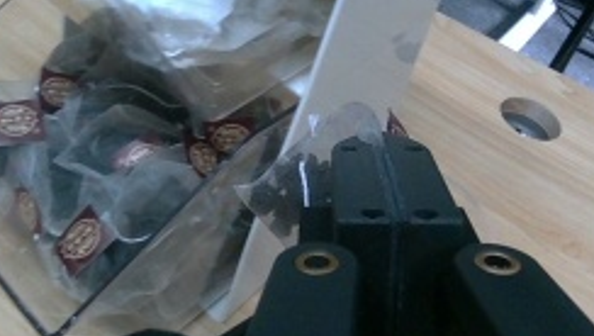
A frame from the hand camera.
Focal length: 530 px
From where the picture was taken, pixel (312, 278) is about 0.070 m away.
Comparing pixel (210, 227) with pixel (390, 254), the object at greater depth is pixel (210, 227).
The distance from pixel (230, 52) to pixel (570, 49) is 1.266 m.
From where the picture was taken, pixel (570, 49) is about 1.200 m away.
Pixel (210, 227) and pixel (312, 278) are 0.139 m apart.
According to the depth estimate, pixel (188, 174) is 0.183 m from the camera.
